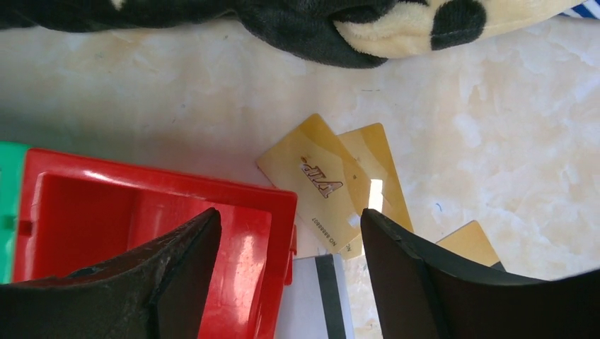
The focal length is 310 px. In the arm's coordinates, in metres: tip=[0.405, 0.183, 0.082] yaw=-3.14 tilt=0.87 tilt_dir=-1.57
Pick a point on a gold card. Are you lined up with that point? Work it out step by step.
Gold card: pixel (309, 166)
Where the gripper would land if lowered straight down: (292, 213)
Error right in the picture ~ 0.010 m
Error up in the picture ~ 0.024 m
Picture right, in the arm's axes = (cos(yaw), sin(yaw)) = (cos(-3.14), sin(-3.14)) = (-1.000, -0.002)
Picture up, in the arm's axes = (-sin(yaw), cos(yaw)) = (0.002, -1.000)
Move = error right * picture right + error up * picture up = 0.010 * (-1.000, -0.002) + 0.024 * (0.002, -1.000) = (-0.010, -0.024) m
Target = tip + move = (0.405, 0.183) + (-0.010, -0.024) = (0.395, 0.159) m
Length of the move = sqrt((-0.010)**2 + (-0.024)**2) = 0.026 m
Lined up (within 0.02 m)? 0.026 >= 0.02, so no
